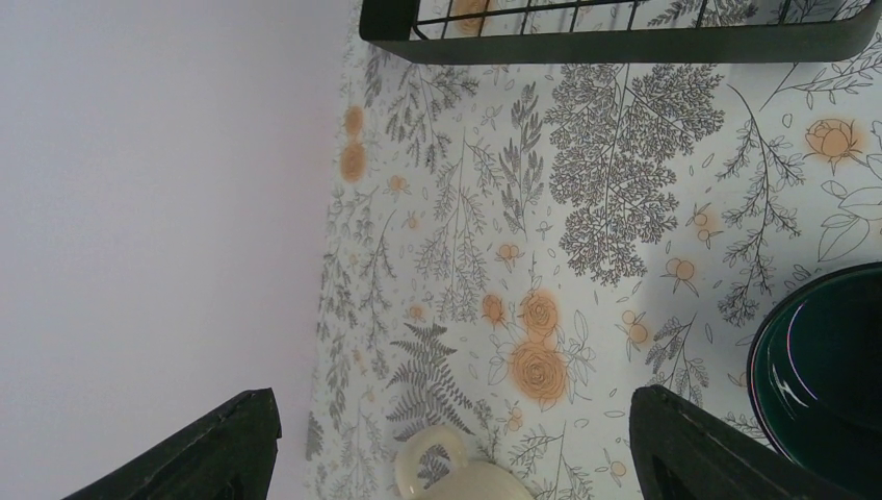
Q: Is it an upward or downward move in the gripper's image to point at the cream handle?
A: Down.
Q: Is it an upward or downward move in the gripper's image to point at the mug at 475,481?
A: Down.
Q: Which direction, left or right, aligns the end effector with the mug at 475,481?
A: Right.
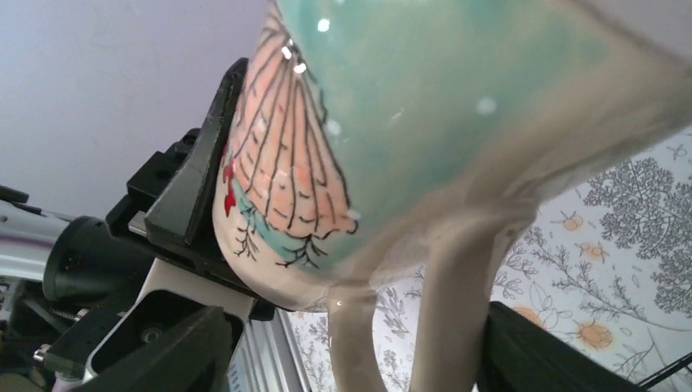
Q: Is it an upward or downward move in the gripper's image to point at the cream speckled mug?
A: Up.
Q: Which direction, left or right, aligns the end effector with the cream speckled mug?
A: Right.
